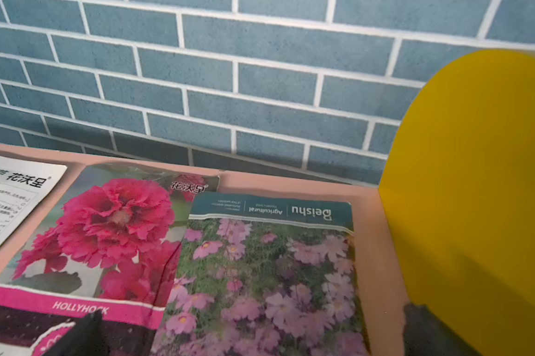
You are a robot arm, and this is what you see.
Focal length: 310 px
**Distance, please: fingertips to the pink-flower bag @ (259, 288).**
9.8 cm

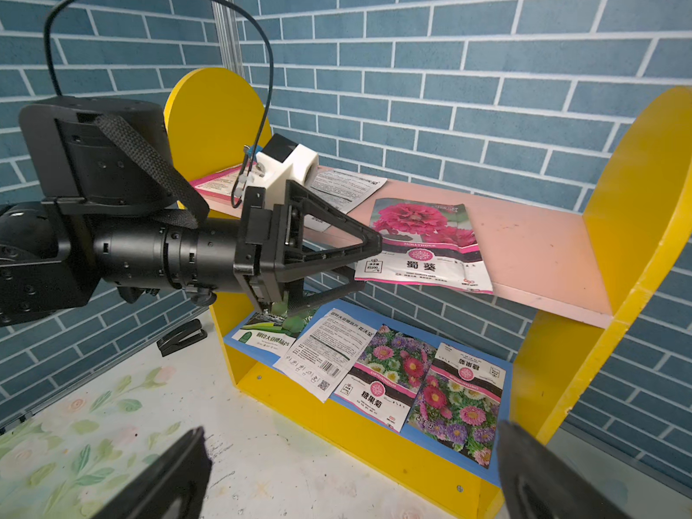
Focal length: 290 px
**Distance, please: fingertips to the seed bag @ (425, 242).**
23.4 cm

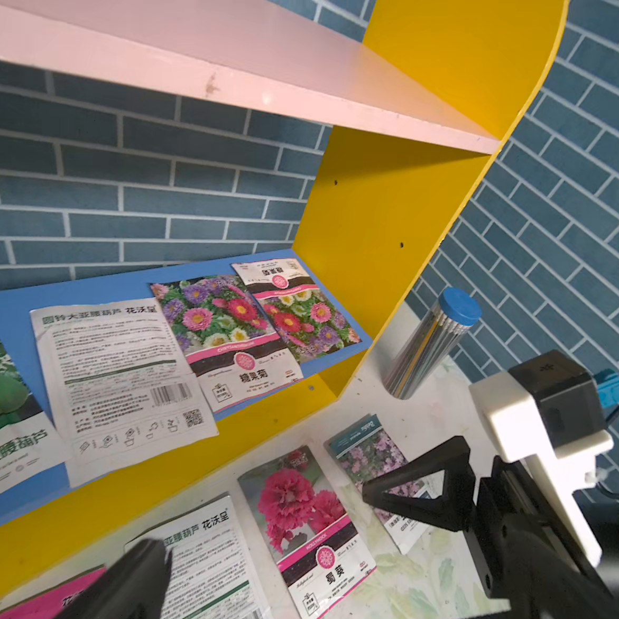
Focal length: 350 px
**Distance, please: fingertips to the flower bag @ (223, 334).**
32.6 cm

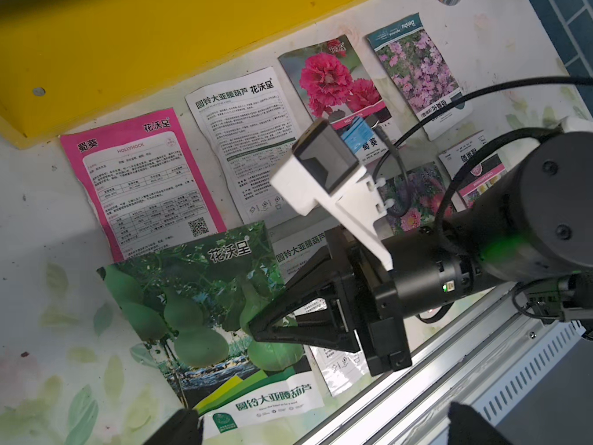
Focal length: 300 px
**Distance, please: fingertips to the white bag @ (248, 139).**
31.5 cm

